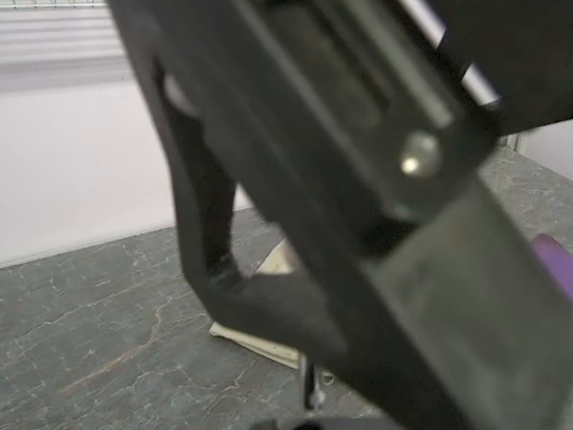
Find the distance between pixel [276, 417] and the camera. Answer: Roughly 41.2 cm.
How far apart, point to point, are pixel [276, 417] and pixel [99, 94]? Answer: That's roughly 37.9 cm.
What's farther from the viewpoint: pixel [5, 302] or pixel [226, 205]? Answer: It would be pixel [5, 302].
From the camera's point of view, is pixel [99, 94] more than 30 cm away? Answer: yep
How far off is pixel [226, 205] from pixel [5, 302]? Answer: Roughly 51.9 cm.
Tell me how far into the scene pixel [119, 349] sits, measured from the camera. Answer: Roughly 47.9 cm.
